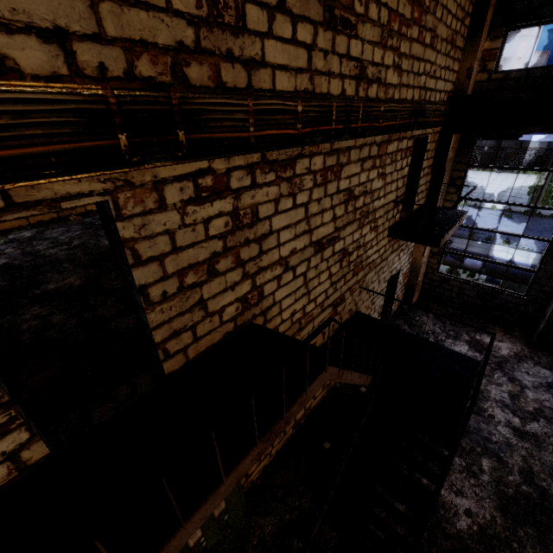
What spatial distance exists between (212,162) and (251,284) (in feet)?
5.84

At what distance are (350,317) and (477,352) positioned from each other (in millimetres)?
5258

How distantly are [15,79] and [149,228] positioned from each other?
1.30 m

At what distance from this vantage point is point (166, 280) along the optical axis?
9.90 feet

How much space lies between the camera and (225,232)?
3430 mm

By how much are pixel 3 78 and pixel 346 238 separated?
535 cm

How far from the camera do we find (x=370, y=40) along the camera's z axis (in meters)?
4.46

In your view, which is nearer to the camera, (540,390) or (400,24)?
(400,24)

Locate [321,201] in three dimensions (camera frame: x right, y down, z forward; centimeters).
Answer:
(79, -131, 484)

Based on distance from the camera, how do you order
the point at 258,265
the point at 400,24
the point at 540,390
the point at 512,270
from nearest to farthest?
the point at 258,265 < the point at 400,24 < the point at 540,390 < the point at 512,270

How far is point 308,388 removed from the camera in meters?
3.25

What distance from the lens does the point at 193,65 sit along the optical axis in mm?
2549

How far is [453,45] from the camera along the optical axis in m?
7.24

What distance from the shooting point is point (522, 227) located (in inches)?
799

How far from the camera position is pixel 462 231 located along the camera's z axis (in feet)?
65.9

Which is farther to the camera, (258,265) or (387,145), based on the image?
(387,145)

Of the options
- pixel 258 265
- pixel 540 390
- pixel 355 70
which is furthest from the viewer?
pixel 540 390

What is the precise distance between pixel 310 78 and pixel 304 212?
183 centimetres

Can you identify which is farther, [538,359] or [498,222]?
[498,222]

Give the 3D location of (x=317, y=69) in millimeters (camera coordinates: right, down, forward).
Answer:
(559, -2820, 3768)

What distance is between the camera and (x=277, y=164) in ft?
12.3

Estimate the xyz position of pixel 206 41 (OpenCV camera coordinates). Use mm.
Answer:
(-654, -2177, 2566)

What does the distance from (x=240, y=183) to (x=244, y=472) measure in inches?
123
